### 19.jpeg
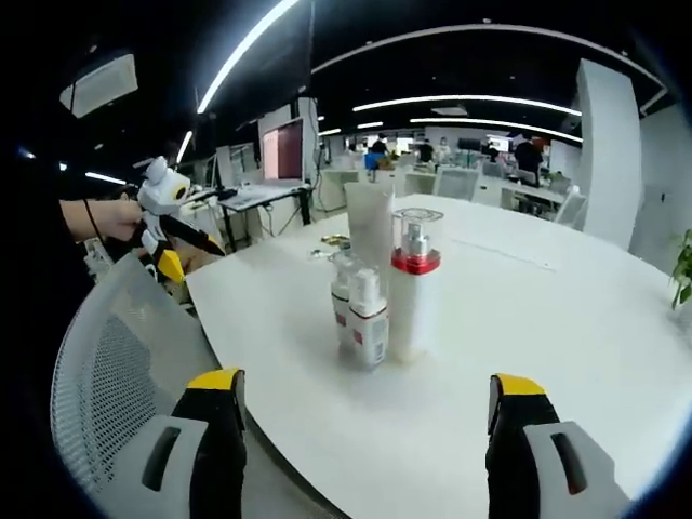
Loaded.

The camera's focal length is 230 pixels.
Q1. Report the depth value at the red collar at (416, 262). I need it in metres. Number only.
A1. 0.187

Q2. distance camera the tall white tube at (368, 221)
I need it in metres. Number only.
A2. 0.221

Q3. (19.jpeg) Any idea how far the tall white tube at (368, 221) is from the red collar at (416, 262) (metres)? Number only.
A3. 0.066

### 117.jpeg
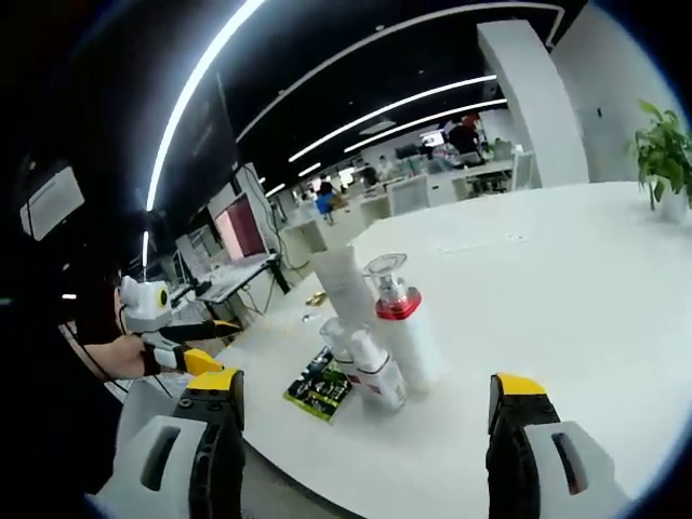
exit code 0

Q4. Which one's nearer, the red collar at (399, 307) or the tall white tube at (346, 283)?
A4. red collar

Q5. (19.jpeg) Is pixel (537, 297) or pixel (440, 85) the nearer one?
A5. pixel (537, 297)

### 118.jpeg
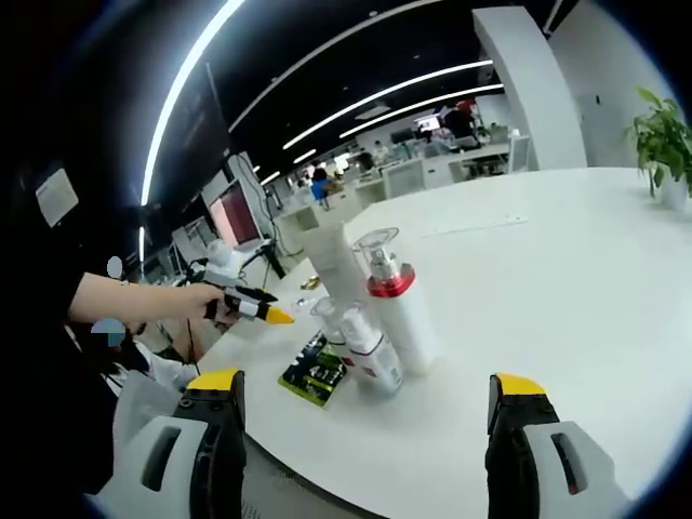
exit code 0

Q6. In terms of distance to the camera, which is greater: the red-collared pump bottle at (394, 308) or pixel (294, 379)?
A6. pixel (294, 379)

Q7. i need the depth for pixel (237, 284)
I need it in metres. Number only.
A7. 0.398

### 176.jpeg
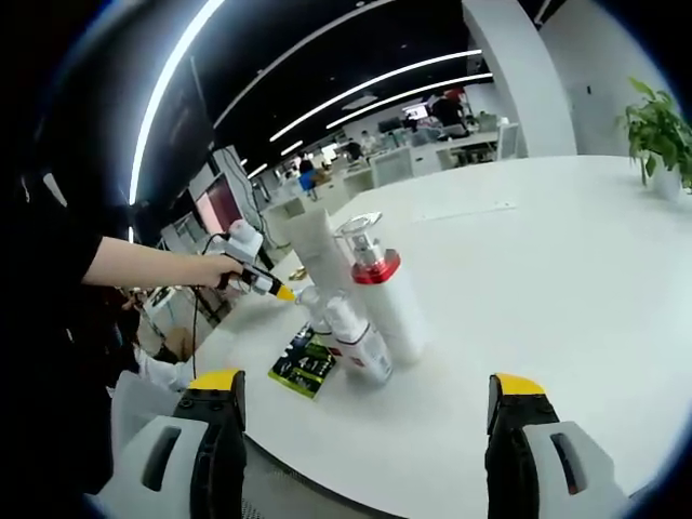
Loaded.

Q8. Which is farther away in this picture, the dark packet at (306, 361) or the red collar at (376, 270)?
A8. dark packet

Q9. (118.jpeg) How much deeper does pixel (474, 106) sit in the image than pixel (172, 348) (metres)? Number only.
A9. 2.516

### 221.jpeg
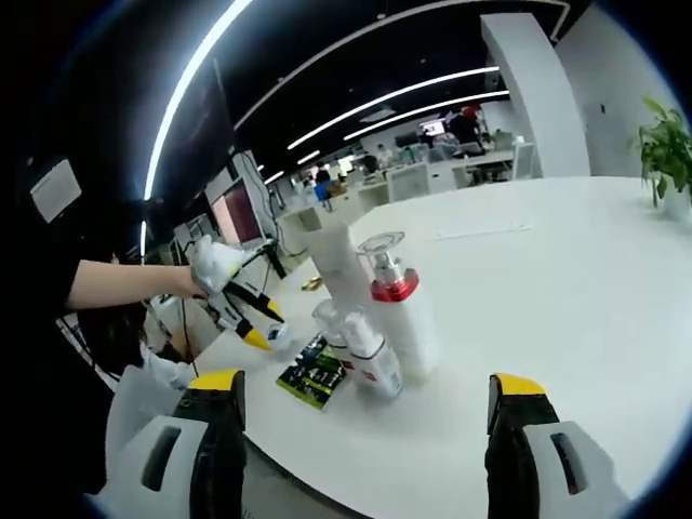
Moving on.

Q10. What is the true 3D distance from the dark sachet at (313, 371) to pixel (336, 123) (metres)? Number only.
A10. 5.288

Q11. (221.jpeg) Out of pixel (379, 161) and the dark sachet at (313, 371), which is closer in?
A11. dark sachet at (313, 371)

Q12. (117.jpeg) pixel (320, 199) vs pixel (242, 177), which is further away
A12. pixel (242, 177)

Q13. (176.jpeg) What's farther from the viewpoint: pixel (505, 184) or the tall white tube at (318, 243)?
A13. pixel (505, 184)

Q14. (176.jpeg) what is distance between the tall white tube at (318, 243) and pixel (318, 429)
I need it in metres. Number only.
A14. 0.202

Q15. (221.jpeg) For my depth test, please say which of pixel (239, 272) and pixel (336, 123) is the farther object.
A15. pixel (336, 123)

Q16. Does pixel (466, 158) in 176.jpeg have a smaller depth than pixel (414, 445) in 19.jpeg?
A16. No

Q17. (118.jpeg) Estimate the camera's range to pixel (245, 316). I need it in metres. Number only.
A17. 0.365

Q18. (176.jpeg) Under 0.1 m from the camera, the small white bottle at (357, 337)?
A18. No

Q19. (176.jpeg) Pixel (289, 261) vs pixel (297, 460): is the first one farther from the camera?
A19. Yes

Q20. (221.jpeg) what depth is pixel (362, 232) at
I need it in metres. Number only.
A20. 0.911

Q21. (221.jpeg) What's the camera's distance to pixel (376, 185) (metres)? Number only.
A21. 2.603

